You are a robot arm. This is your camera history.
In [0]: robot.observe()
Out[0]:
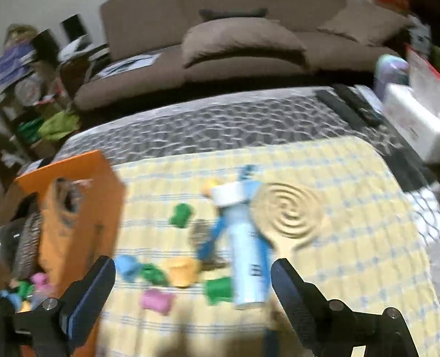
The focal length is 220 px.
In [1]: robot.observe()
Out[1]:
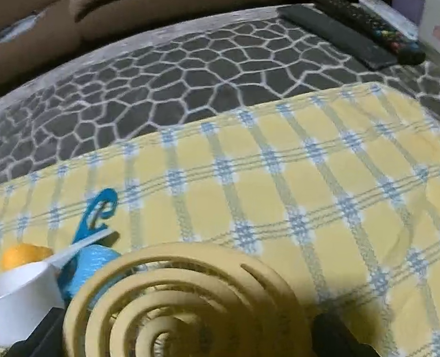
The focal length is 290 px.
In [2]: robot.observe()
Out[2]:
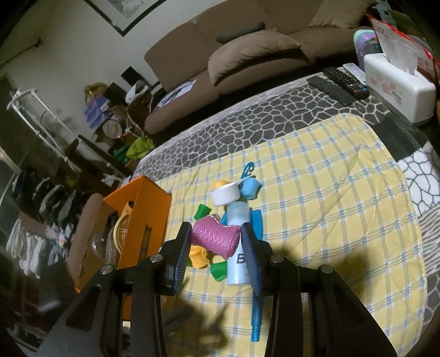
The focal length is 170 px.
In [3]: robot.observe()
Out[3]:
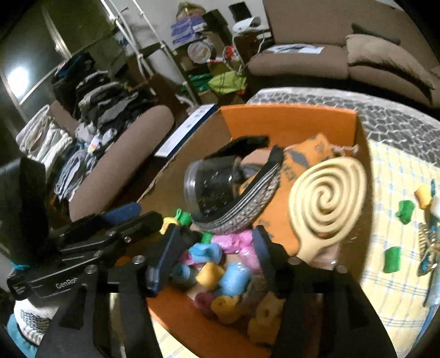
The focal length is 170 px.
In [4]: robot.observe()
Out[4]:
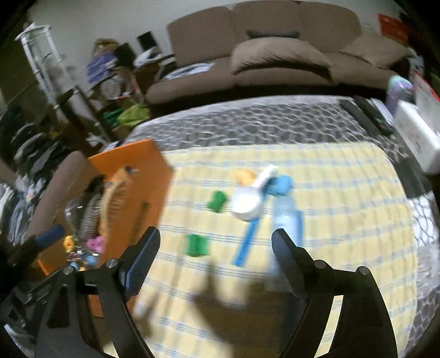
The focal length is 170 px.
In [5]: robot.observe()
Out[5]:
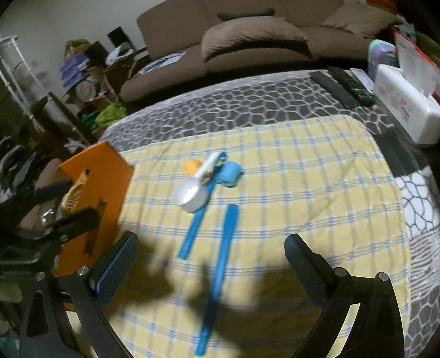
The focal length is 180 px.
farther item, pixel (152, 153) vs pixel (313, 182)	Pixel (152, 153).
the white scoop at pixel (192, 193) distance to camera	21.8 centimeters.
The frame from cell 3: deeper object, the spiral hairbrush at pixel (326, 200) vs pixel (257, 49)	Pixel (257, 49).
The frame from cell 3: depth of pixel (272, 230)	17.6 centimeters.
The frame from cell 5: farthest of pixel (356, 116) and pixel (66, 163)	Pixel (66, 163).
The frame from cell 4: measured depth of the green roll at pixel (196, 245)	21.3 centimeters.
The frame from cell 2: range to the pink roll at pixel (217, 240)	11.1 centimeters.
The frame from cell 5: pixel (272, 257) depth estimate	17.1 centimeters.
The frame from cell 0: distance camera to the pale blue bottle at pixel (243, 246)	22.1 centimeters.
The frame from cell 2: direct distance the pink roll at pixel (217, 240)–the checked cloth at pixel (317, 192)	17.0 centimeters.
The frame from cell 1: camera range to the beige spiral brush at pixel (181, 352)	8.5 centimeters.
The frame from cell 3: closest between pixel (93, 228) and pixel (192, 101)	Pixel (93, 228).
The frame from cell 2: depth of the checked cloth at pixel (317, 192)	20.6 centimeters.
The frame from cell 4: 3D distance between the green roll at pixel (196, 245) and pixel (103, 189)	19.6 centimeters.
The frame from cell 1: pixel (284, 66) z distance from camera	24.0 centimeters.
